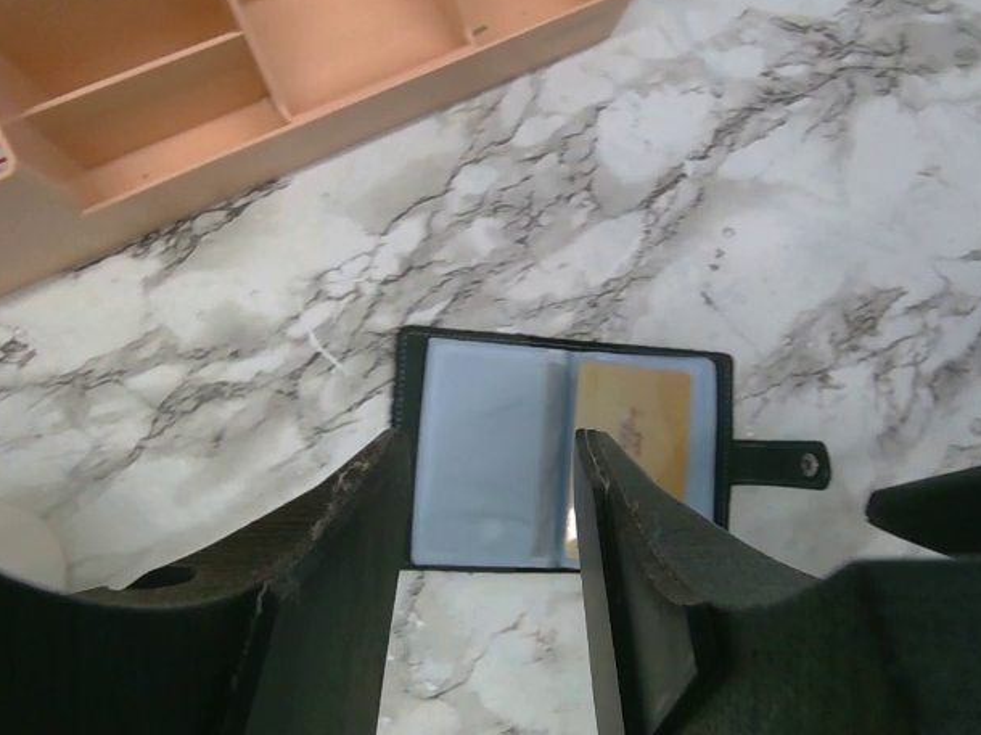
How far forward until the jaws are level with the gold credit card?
4.1 inches
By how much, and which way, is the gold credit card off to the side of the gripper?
right 2.2 inches
